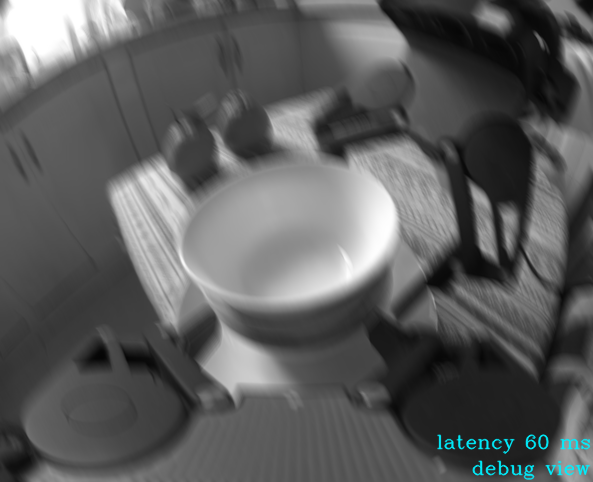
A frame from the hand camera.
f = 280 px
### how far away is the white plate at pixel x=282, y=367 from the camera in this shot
18.8cm

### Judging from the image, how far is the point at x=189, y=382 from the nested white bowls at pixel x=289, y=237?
11.6cm

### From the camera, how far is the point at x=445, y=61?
11.8cm

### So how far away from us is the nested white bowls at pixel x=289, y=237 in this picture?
16.8cm

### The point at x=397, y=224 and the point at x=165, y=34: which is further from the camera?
the point at x=165, y=34

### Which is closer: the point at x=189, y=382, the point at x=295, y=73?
the point at x=189, y=382

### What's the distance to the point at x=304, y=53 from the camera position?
106.1cm

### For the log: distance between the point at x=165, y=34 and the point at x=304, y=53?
66.8cm

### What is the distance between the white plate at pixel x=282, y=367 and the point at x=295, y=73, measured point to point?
132.7cm

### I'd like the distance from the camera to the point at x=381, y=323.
12.3cm

